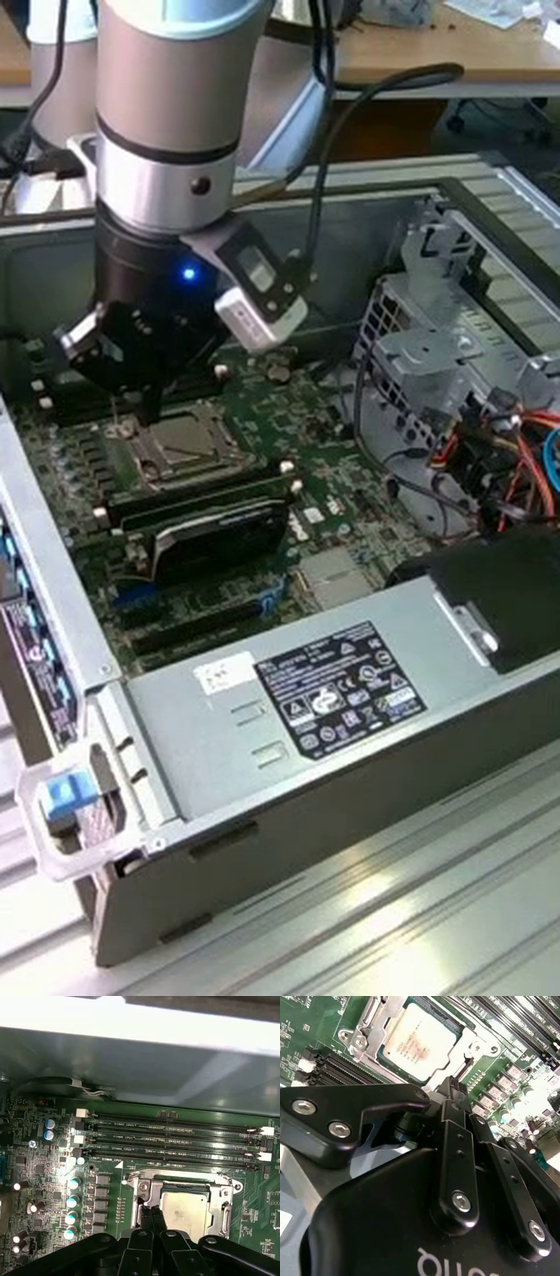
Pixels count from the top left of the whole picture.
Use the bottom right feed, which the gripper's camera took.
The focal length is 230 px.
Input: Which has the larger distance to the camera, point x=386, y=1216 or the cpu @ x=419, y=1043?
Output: the cpu @ x=419, y=1043
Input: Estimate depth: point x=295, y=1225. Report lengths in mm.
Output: 136mm
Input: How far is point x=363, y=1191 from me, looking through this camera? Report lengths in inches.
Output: 2.6in
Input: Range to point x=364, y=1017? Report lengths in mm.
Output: 158mm
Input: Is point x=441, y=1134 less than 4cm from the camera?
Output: nope
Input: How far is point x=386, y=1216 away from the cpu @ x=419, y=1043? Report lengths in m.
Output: 0.133m
